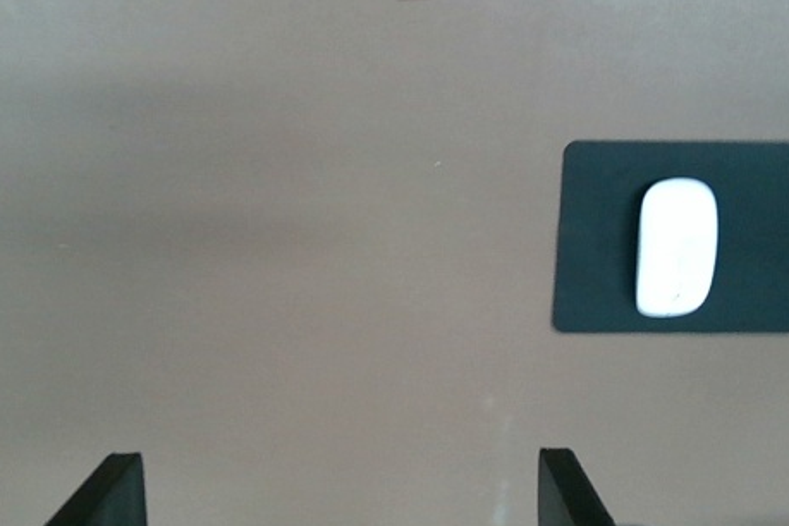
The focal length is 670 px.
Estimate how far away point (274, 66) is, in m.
0.489
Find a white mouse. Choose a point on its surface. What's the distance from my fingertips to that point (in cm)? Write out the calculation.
Where the fingertips would meet: pixel (345, 462), depth ≈ 16.4 cm
White mouse: pixel (678, 224), depth ≈ 50.9 cm
Ahead = object depth − fingertip depth = 50.9 − 16.4 = 34.5 cm
Right of the fingertips ≈ 23.4 cm
Down from the fingertips ≈ -5.1 cm
Straight-line distance = √(ahead² + right² + down²) = √(34.5² + 23.4² + (-5.1)²) = 42.0 cm
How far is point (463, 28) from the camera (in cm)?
48.0
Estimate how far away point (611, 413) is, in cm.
57.6
